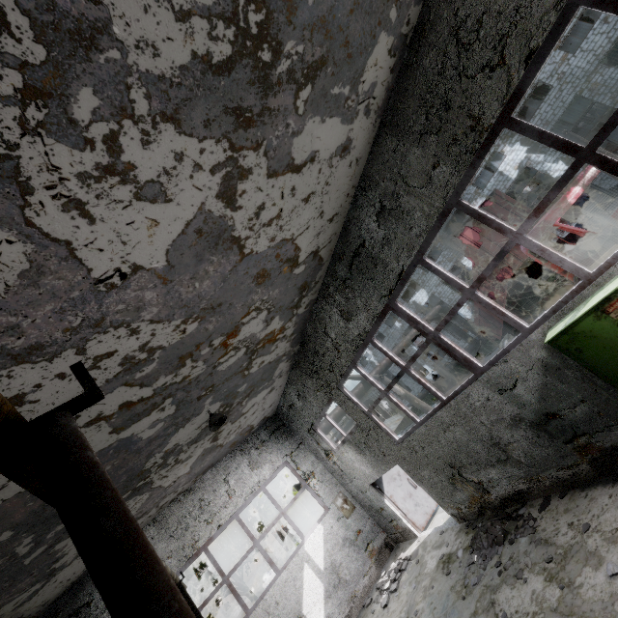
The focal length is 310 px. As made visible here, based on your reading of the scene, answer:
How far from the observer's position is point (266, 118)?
380 centimetres

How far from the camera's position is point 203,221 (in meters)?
4.09

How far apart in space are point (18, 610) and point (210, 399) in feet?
21.9

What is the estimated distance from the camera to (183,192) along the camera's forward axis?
361 centimetres

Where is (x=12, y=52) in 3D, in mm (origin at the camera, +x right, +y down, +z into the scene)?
(-1950, -1684, 2029)

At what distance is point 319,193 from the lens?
566 centimetres

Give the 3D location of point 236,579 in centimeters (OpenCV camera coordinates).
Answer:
(-347, 1287, 1469)

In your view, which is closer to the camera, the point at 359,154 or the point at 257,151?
the point at 257,151

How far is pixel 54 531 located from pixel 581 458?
10.5m

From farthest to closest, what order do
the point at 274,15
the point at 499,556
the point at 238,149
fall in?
the point at 499,556 → the point at 238,149 → the point at 274,15

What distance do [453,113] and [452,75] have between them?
0.50 m

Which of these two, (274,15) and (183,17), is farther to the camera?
(274,15)

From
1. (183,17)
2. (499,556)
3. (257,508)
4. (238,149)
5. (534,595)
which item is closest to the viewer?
(183,17)

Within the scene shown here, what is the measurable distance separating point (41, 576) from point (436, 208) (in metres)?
11.8

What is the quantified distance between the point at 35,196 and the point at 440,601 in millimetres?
10351

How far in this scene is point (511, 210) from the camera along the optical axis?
1261 cm

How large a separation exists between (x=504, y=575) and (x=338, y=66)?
30.4 ft

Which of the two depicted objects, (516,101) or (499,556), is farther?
(499,556)

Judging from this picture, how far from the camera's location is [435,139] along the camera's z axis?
5.18m

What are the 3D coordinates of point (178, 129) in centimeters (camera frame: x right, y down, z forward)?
(-132, -180, 311)

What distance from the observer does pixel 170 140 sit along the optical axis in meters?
3.12

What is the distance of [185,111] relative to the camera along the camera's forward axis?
306 centimetres

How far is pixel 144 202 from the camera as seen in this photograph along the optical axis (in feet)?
10.9
